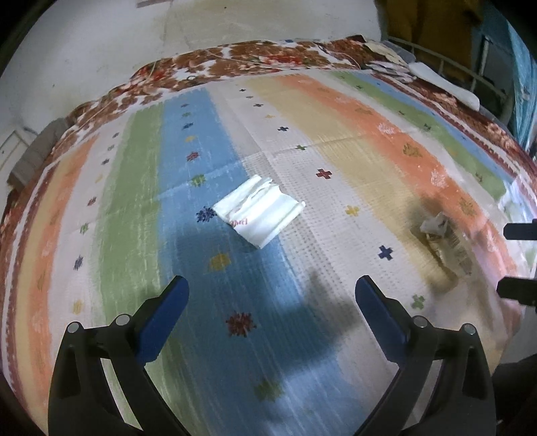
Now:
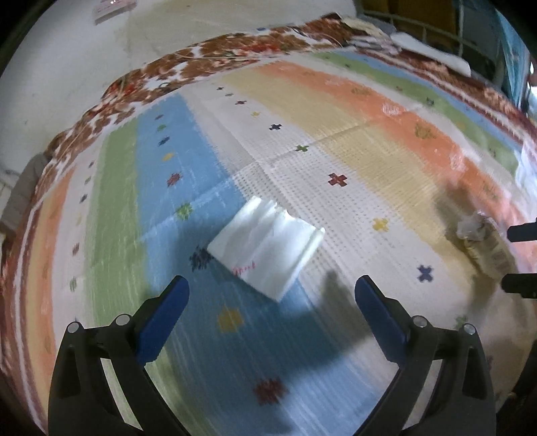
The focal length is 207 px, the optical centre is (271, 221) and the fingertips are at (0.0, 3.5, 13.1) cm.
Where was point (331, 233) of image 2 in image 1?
[310, 209]
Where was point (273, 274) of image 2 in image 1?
[259, 229]
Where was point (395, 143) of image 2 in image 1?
[381, 155]
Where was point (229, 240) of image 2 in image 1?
[230, 203]
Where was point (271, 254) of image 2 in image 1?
[261, 215]
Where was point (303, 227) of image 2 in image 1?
[288, 200]
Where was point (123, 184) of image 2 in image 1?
[146, 155]
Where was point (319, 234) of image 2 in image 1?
[300, 205]
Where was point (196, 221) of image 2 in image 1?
[207, 188]
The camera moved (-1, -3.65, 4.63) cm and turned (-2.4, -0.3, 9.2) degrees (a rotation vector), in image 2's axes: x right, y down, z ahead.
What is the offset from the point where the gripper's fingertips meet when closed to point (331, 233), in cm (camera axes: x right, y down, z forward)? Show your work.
In image 1: (310, 209)
Lens distortion: small
Corrected for the turn = (310, 209) rotated by (2.4, 0.3, -9.2) degrees = (308, 194)
Parallax in y = 194 - 233 = -39 px
Pixels from centre = 194 - 221 = -27 px
Depth = (focal length · move down - pixels from centre · move ahead) / parallax = (207 · (-3.65) - (-27) · 4.63) / (-39) = (-755.55 - (-125.01)) / (-39) = -630.54 / (-39) = 16.2 cm
Right of the camera = (x - centre x) · depth / focal length = (331 - 271) · 16.2 / 207 = 4.7 cm
Down from the camera = (y - centre y) · depth / focal length = (233 - 221) · 16.2 / 207 = 0.9 cm
From the fingertips = (right, down, depth) - fingertips = (4.7, 0.9, 16.2) - (0.0, 3.5, 13.1) = (4.7, -2.6, 3.1) cm
Between the fingers? no
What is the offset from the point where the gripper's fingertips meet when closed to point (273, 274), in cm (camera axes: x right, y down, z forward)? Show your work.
In image 1: (259, 229)
Lens distortion: small
Corrected for the turn = (259, 229) rotated by (2.4, 0.3, -9.2) degrees = (261, 222)
Parallax in y = 222 - 274 = -52 px
Pixels from centre = 222 - 221 = 1 px
Depth = (focal length · move down - pixels from centre · move ahead) / parallax = (207 · (-3.65) - 1 · 4.63) / (-52) = (-755.55 - 4.63) / (-52) = -760.18 / (-52) = 14.6 cm
Right of the camera = (x - centre x) · depth / focal length = (273 - 271) · 14.6 / 207 = 0.1 cm
Down from the camera = (y - centre y) · depth / focal length = (274 - 221) · 14.6 / 207 = 3.7 cm
From the fingertips = (right, down, depth) - fingertips = (0.1, 3.7, 14.6) - (0.0, 3.5, 13.1) = (0.1, 0.2, 1.5) cm
Between the fingers? maybe
